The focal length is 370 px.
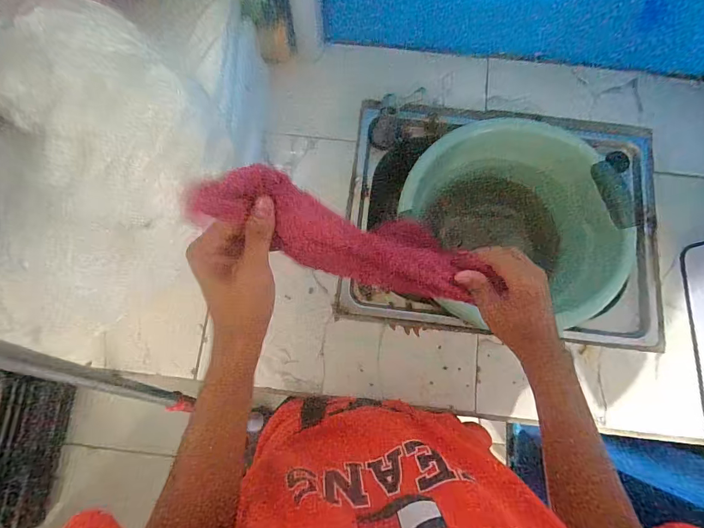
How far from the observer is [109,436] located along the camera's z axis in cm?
138.4

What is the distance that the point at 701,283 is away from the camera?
0.564 meters

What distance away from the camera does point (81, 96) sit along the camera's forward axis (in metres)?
0.362

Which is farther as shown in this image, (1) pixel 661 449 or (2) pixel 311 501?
(1) pixel 661 449

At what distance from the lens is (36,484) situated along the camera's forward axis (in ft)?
4.040

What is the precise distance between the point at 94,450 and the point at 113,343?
3.718ft

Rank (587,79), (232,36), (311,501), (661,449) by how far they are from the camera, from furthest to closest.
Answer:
(587,79)
(661,449)
(232,36)
(311,501)

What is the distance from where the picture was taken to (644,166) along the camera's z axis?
62.3 centimetres

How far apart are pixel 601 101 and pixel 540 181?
16.7cm

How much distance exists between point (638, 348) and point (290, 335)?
514 mm

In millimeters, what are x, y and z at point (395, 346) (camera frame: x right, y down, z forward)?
(65, 122, 550)

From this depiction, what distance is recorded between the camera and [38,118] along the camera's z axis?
0.373 meters

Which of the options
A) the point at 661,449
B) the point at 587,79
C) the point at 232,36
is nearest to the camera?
the point at 232,36

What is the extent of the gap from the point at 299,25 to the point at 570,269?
606 mm

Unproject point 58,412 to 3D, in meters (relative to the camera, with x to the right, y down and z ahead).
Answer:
(-1.041, 0.526, 1.313)

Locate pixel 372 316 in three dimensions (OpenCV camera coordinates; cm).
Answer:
(3.1, 7.9, 55.8)

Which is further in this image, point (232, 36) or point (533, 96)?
point (533, 96)

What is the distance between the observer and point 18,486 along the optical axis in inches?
46.55

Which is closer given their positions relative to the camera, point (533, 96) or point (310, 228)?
point (310, 228)

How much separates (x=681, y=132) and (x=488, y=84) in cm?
38.0

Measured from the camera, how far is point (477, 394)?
53.8 centimetres

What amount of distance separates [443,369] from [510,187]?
36.4 cm

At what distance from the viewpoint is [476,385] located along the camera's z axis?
54.0 cm
